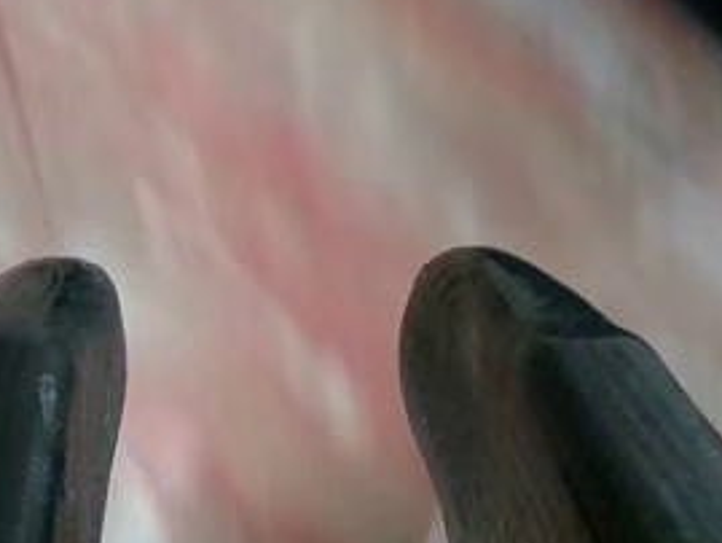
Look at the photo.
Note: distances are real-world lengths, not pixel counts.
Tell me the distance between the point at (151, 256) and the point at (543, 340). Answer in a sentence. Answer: The distance is about 17.2 cm.
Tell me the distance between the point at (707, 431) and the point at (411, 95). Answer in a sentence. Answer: The distance is about 34.4 cm.
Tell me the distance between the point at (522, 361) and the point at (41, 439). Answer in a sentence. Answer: The distance is about 3.4 cm.
